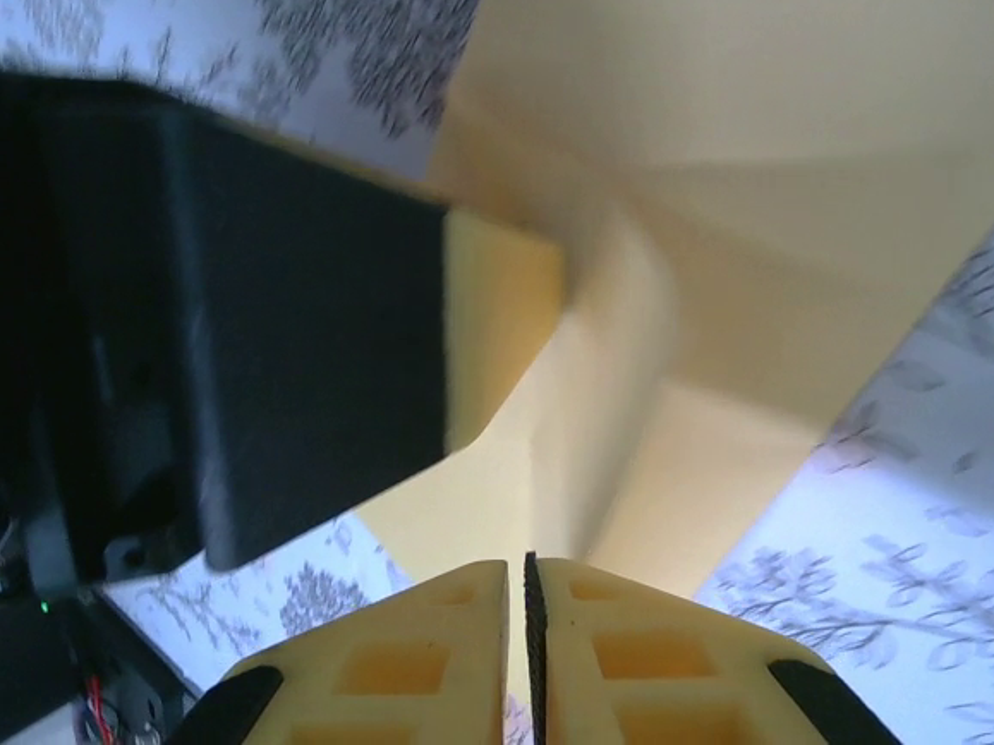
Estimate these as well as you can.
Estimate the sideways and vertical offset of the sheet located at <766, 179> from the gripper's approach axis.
3.9 centimeters to the right, then 4.9 centimeters up
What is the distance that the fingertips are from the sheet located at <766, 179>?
about 7.3 centimeters
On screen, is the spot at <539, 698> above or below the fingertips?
below
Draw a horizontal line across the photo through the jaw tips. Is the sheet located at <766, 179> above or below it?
above
